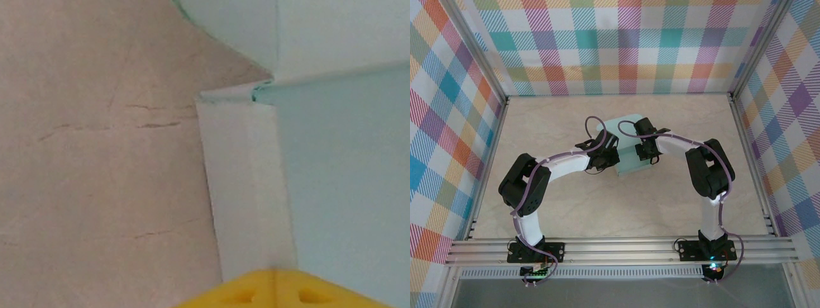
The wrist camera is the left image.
the spot at pixel (76, 67)–the white side strip at (244, 186) distance:
0.05 metres
farther from viewpoint the white side strip at (244, 186) vs the spot at pixel (399, 243):
the spot at pixel (399, 243)
depth of the spot at pixel (365, 258):
0.14 metres
3D distance between the spot at pixel (399, 243) and the spot at pixel (337, 107):
0.04 metres
estimated depth of the spot at pixel (271, 141):
0.09 metres
camera-to-spot at pixel (337, 107) distance:
0.13 metres
the spot at pixel (76, 67) z distance from camera:
0.12 metres
the spot at pixel (27, 272) distance from lens:
0.12 metres
